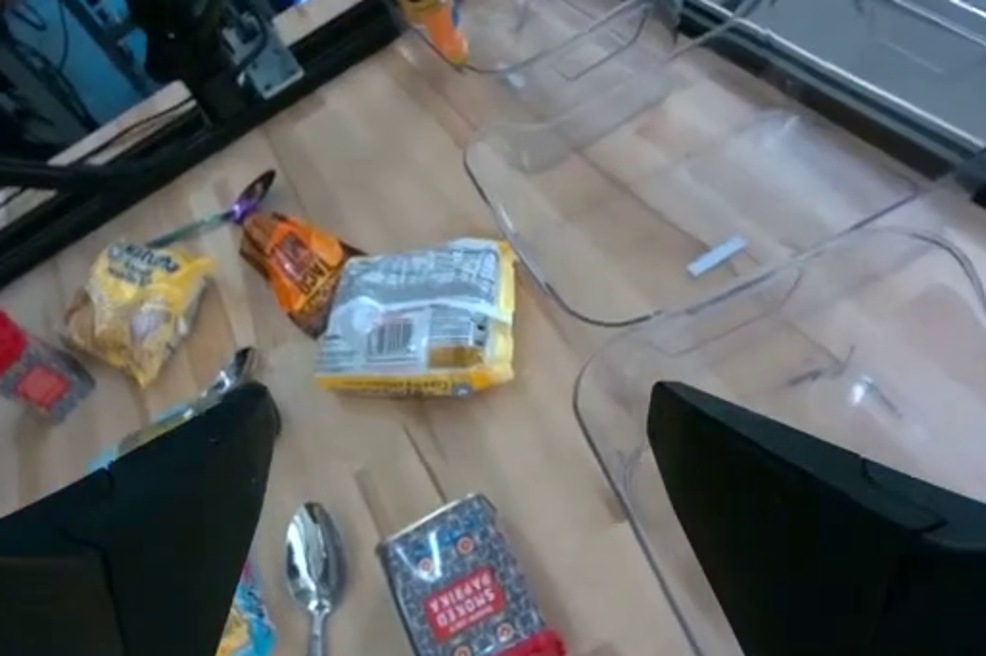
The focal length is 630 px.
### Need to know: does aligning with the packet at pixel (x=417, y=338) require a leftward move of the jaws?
Yes

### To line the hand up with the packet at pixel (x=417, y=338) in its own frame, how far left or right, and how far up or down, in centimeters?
Left by 1.1cm and down by 9.8cm

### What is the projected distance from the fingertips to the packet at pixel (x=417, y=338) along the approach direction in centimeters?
Approximately 26.8cm

